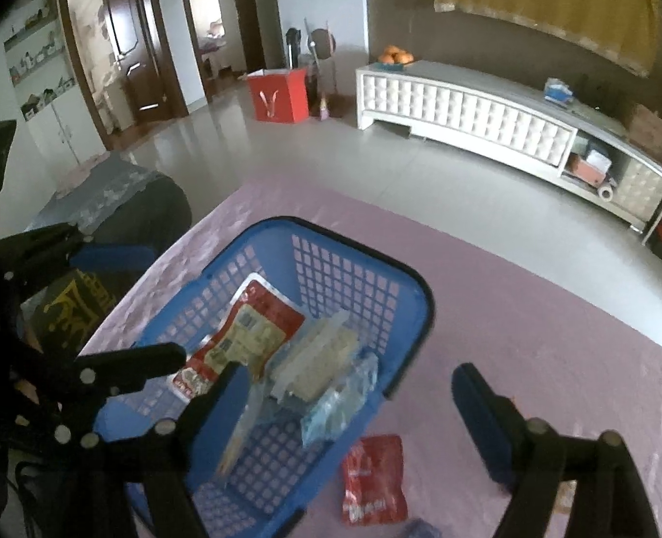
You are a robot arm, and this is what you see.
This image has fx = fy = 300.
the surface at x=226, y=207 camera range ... 481 mm
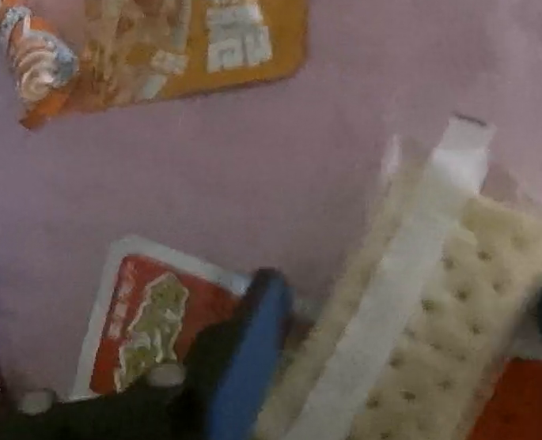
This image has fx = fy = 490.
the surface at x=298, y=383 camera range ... 111 mm
